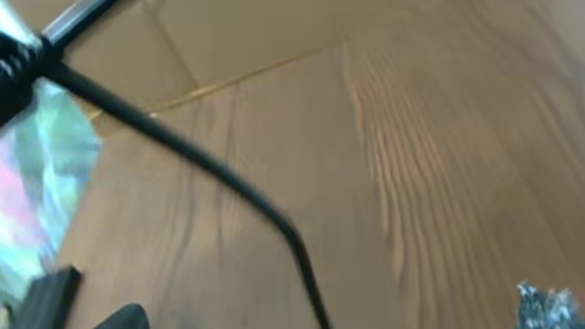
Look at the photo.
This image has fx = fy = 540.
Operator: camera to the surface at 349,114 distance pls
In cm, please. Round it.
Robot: 72 centimetres.
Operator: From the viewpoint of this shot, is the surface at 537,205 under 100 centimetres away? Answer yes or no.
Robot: Yes.
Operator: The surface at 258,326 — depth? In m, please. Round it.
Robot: 0.51 metres.
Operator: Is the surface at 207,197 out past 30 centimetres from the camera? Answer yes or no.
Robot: Yes.
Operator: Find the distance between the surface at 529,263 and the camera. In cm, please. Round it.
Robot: 44 centimetres.
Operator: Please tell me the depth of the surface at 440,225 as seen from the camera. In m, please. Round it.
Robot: 0.51 metres.
